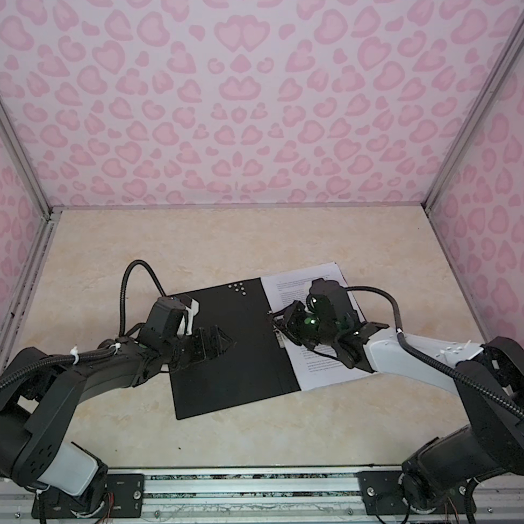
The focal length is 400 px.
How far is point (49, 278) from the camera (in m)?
1.073
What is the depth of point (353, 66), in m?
0.949
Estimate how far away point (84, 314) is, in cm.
100.0
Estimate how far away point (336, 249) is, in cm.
114.0
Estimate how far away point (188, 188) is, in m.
1.220
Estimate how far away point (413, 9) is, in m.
0.856
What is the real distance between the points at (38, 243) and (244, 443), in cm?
81.5
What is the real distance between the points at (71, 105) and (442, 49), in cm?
88.5
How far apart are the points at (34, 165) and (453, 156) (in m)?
1.176
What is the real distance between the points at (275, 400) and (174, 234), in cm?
54.4
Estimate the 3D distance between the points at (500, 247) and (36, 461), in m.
1.069
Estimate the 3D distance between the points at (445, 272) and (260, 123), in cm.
63.3
